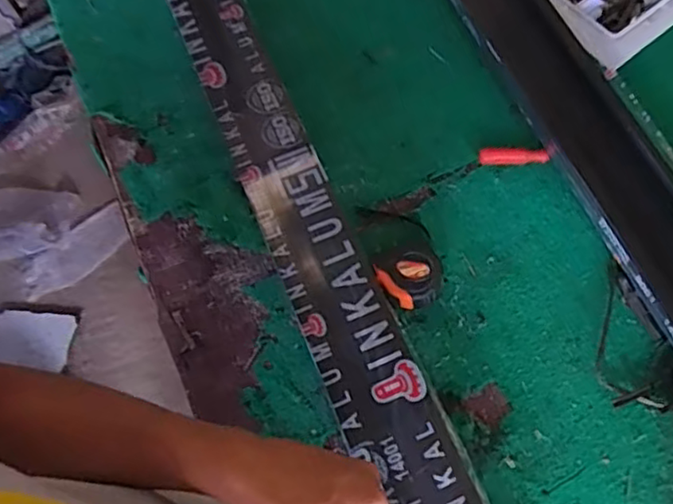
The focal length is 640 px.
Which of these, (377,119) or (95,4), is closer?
(377,119)

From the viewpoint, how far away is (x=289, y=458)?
413mm

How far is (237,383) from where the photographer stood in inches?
29.64

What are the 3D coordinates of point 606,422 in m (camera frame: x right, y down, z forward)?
(0.305, 0.193, 0.681)

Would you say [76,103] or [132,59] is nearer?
[132,59]

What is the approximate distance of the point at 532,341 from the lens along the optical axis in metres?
0.734

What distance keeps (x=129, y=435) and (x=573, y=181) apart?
63.1cm

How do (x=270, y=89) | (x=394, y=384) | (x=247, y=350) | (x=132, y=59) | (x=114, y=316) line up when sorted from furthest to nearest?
1. (x=114, y=316)
2. (x=132, y=59)
3. (x=270, y=89)
4. (x=247, y=350)
5. (x=394, y=384)

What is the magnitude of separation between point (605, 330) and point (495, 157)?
26.9cm

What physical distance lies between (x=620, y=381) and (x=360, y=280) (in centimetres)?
32.2

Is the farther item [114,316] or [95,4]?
[114,316]

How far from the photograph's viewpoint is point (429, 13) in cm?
94.8

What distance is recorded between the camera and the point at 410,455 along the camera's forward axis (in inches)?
24.97

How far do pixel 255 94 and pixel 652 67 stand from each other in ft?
1.800

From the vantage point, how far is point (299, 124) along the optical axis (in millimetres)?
836

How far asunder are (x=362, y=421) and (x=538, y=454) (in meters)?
0.201

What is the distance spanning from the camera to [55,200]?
5.124 feet

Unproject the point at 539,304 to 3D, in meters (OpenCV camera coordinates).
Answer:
(0.250, 0.064, 0.754)

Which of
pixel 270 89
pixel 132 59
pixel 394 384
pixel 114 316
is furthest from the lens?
pixel 114 316

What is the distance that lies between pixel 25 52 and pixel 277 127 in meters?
1.126

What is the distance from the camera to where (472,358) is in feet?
2.408

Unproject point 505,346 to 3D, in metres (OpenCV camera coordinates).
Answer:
(0.202, 0.114, 0.735)

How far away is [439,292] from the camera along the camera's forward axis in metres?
0.757
